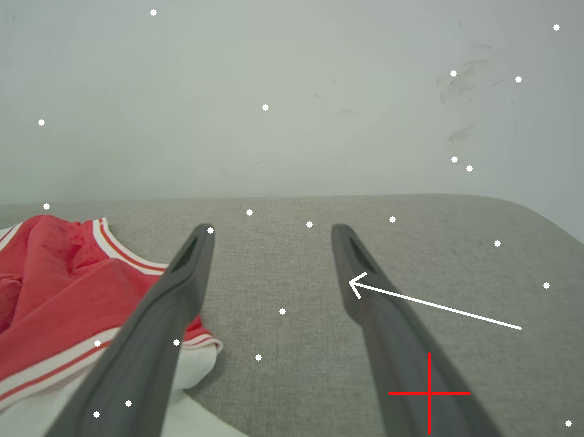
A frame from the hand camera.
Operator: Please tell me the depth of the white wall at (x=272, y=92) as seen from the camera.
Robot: Approx. 49.6 cm.
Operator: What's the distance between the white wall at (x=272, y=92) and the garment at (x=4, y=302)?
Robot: Approx. 45.2 cm.
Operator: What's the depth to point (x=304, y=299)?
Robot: Approx. 22.6 cm.
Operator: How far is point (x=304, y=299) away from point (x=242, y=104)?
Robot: Approx. 39.1 cm.
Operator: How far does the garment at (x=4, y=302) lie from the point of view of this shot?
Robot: Approx. 15.5 cm.
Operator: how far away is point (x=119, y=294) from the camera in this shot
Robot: Approx. 17.3 cm.
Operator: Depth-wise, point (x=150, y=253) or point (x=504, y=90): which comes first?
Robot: Point (x=150, y=253).
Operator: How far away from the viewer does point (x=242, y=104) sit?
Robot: Approx. 50.4 cm.
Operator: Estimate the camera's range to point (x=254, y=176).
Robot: Approx. 57.3 cm.
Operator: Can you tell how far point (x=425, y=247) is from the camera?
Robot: Approx. 29.0 cm.
